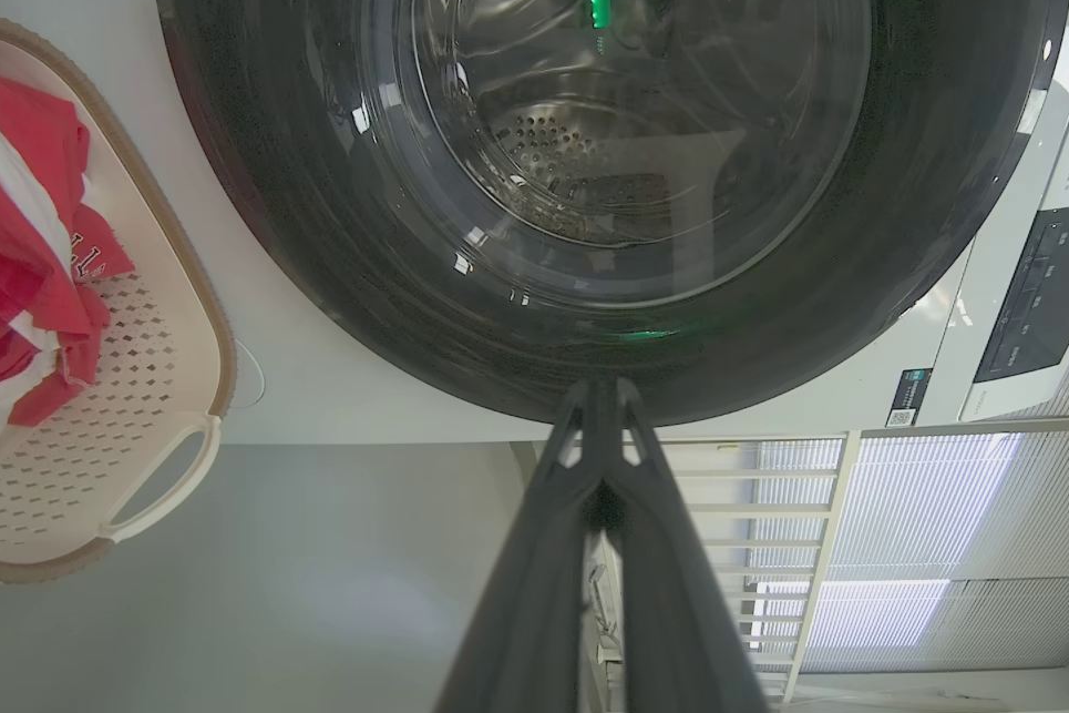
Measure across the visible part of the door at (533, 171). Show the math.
Actual span: about 48.8 cm
Opposite edges: (214, 171), (1010, 171)
Span in the image = 1010 - 214 = 796 px
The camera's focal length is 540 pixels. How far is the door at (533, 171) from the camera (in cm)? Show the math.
Depth = focal length * actual span / span in the image = 540 * 48.8 / 796 = 33.1 cm
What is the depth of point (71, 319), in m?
0.27
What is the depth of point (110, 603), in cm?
46.8
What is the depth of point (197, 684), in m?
0.55
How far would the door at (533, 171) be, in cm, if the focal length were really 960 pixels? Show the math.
Depth = focal length * actual span / span in the image = 960 * 48.8 / 796 = 58.9 cm
